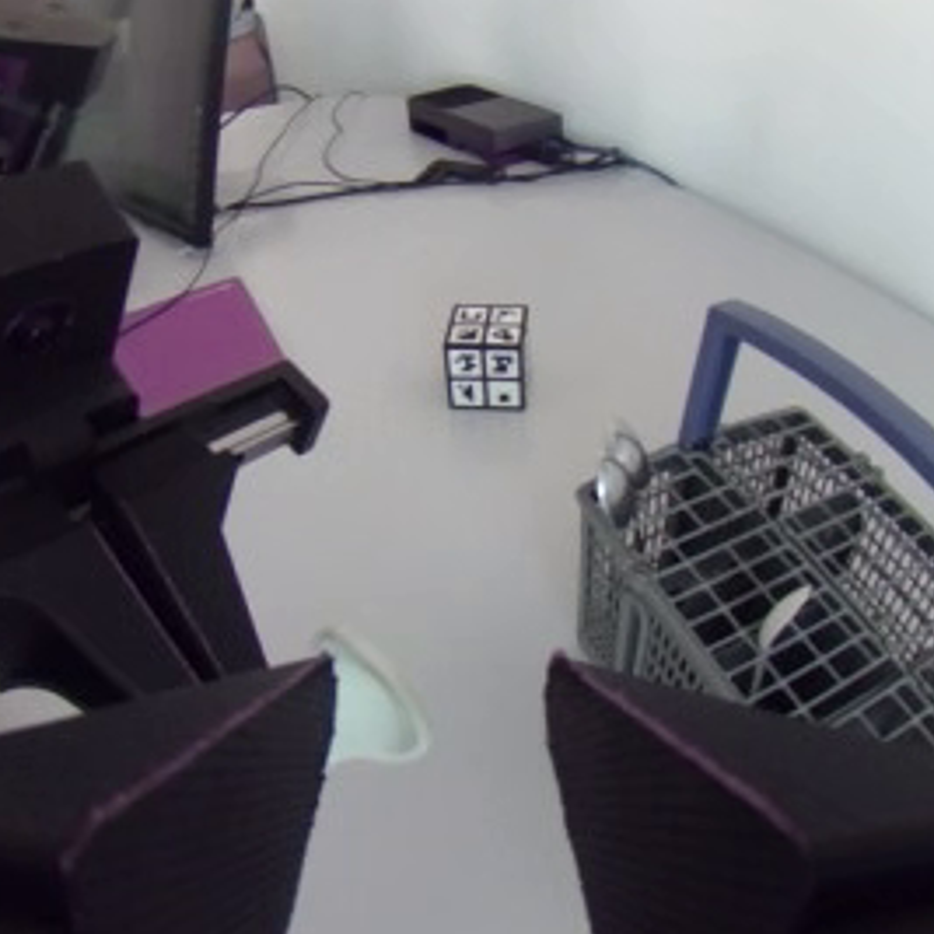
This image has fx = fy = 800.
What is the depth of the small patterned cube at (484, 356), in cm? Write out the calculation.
Physical size ≈ 8.2 cm
Endpoints: (484, 306), (484, 411)
Size in the image = 411 - 306 = 105 px
Depth = focal length * physical size / size in the image = 800 * 8.2 / 105 = 62.5 cm
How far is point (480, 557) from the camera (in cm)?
51.4
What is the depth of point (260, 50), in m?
2.023
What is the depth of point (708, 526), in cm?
35.2
